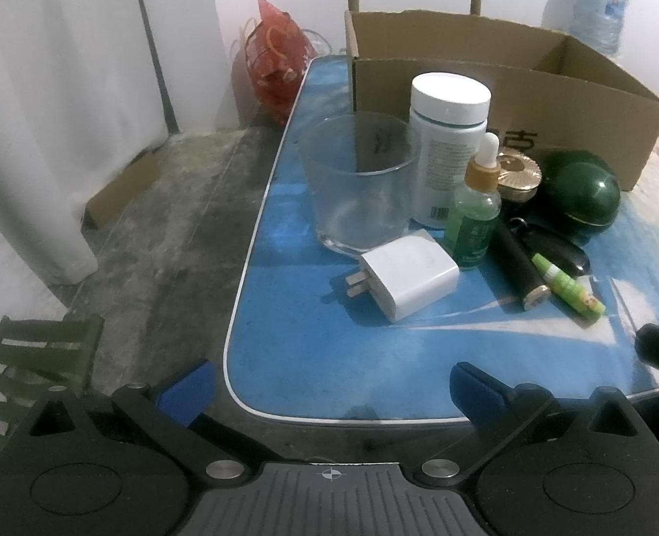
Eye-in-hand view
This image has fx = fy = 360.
Prompt: Tell me the distance from the viewpoint to pixel (426, 81).
Response: 20.2 cm

Prompt: What is the distance between the camera and pixel (259, 493)?
Response: 5.5 cm

Prompt: camera to pixel (268, 128) longer than camera to the white bottle? (yes/no)
Response: Yes

Prompt: Point to a green dropper bottle.
Response: (475, 211)

Prompt: Tell which is farther away: the white charger or pixel (147, 80).
Response: Pixel (147, 80)

